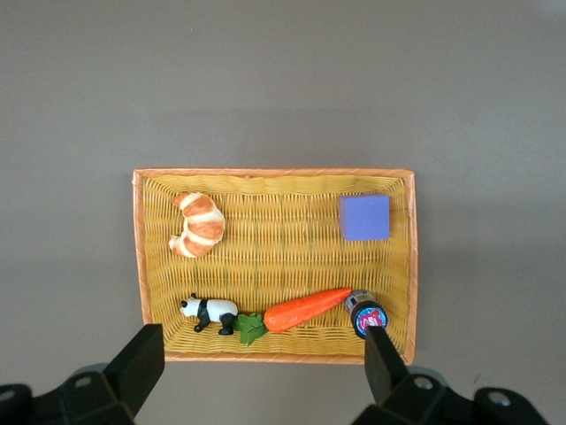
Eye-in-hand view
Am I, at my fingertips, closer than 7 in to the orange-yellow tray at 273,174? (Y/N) N
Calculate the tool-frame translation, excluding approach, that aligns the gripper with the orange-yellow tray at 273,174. left 0.3 in and up 3.6 in
